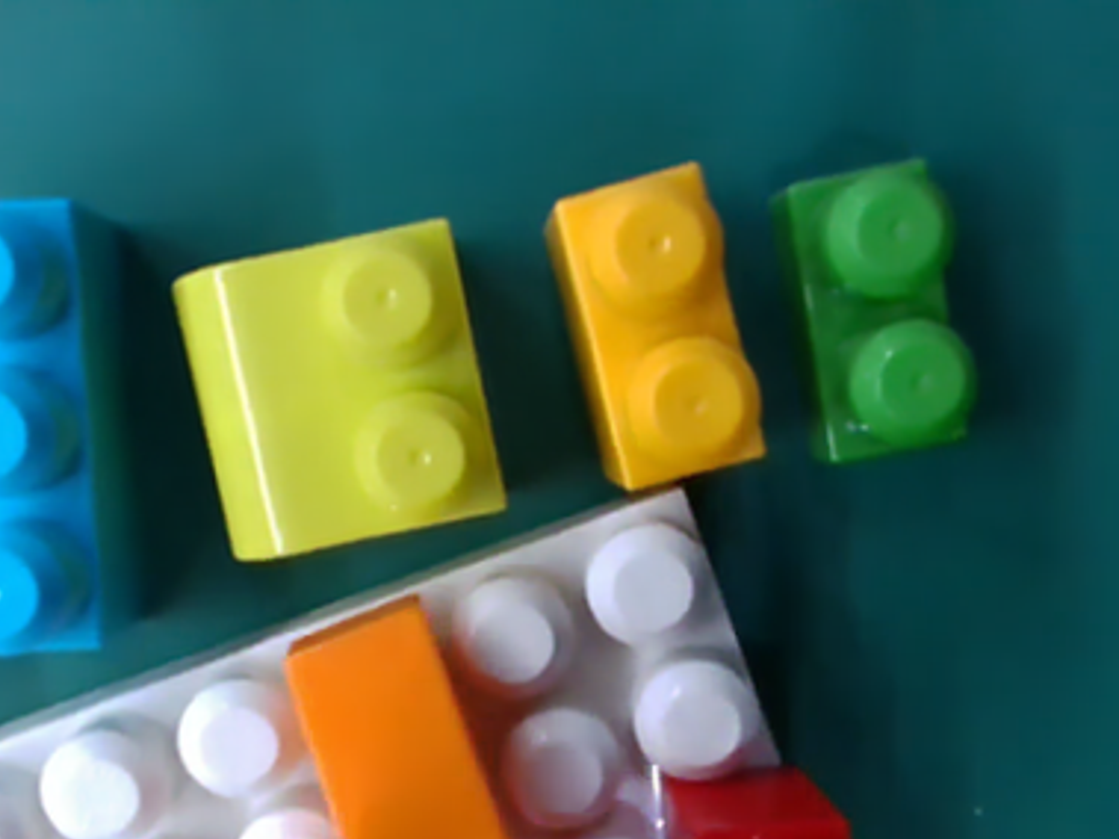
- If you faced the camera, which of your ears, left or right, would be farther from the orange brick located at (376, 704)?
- left
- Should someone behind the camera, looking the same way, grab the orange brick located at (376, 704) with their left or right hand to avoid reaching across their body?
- left
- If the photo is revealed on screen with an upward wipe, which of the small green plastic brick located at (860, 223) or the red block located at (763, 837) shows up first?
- the red block
